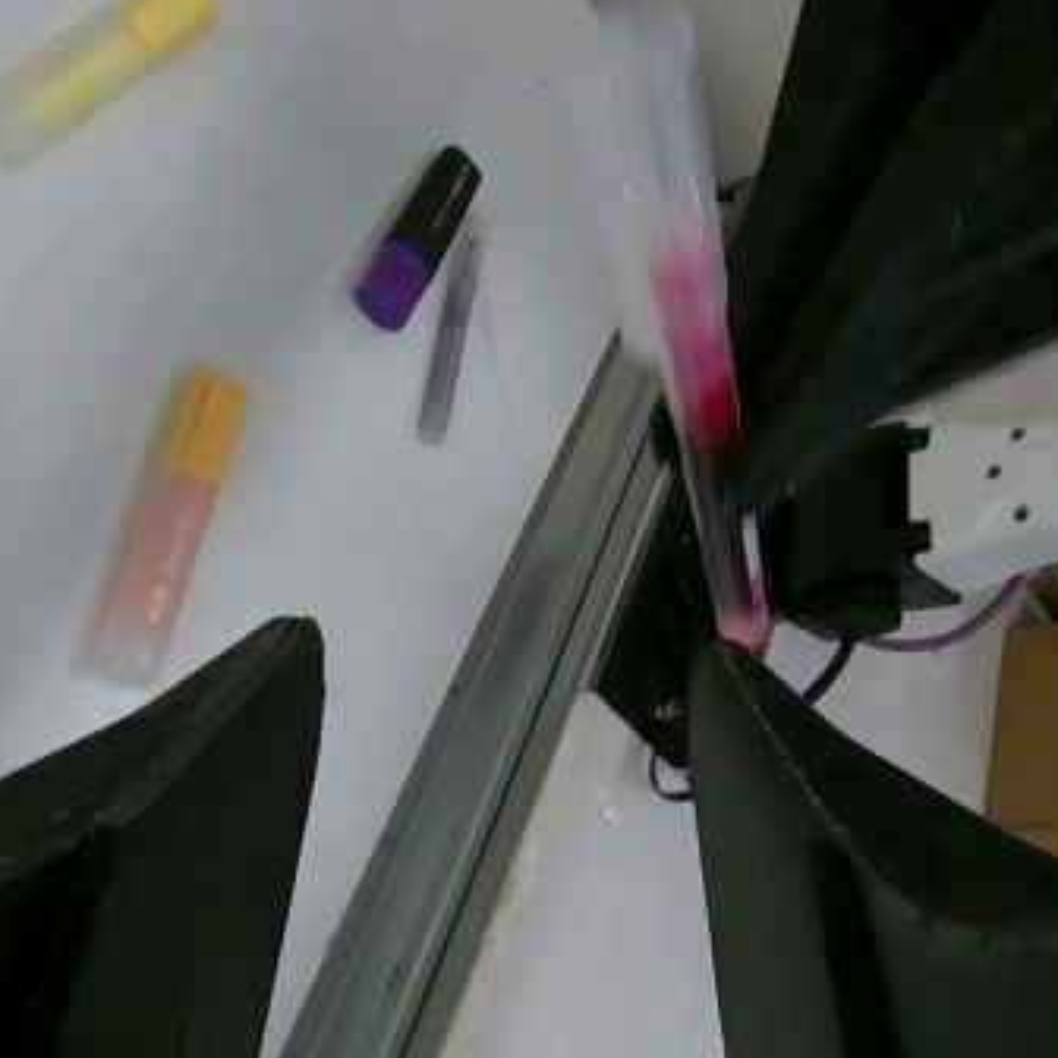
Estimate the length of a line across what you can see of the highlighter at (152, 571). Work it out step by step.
Actual size ≈ 11.5 cm
Edge pixels: (116, 681), (220, 370)
Size in pixels = √((220 − 116)² + (681 − 370)²) = 328 px
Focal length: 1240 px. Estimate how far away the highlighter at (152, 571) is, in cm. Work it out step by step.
Distance = focal length × actual size / size in pixels = 1240 × 11.5 / 328 = 43.5 cm
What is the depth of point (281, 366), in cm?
48.4
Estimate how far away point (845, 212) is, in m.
0.17
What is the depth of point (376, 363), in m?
0.52
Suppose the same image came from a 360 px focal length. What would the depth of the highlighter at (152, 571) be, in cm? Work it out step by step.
Distance = focal length × actual size / size in pixels = 360 × 11.5 / 328 = 12.6 cm
